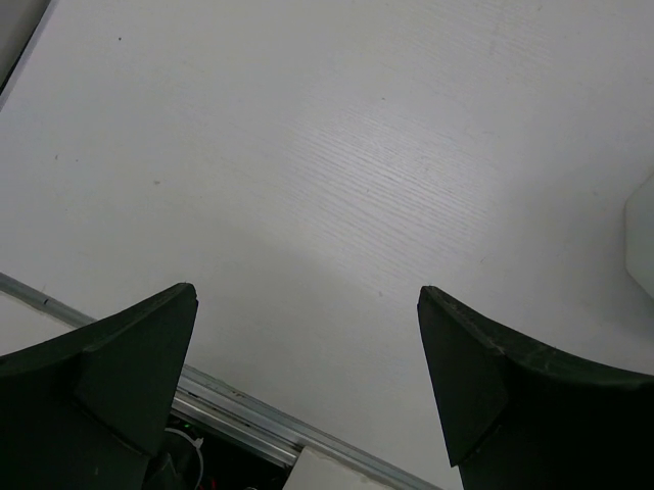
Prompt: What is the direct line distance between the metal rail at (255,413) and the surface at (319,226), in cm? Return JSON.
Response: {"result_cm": 17.6}

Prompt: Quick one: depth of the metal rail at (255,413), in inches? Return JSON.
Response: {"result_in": 14.0}

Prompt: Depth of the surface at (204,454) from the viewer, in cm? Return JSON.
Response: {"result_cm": 34.6}

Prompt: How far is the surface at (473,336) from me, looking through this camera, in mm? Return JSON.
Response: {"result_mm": 95}

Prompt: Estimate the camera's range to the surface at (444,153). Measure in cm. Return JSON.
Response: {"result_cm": 36.1}

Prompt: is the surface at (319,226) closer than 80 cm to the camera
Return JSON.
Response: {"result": true}

